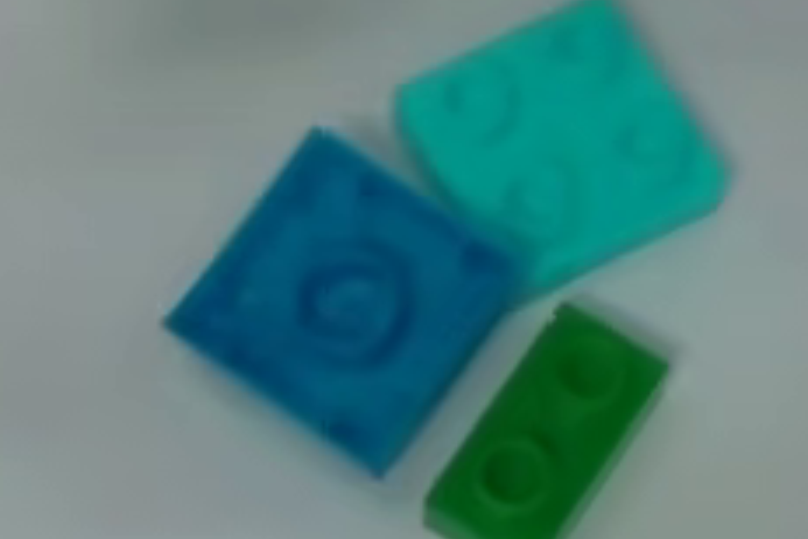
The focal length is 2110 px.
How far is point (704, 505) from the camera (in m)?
0.254
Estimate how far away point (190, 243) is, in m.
0.269
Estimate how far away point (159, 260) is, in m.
0.268
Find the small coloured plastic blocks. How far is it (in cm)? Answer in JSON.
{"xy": [428, 337], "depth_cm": 25.1}
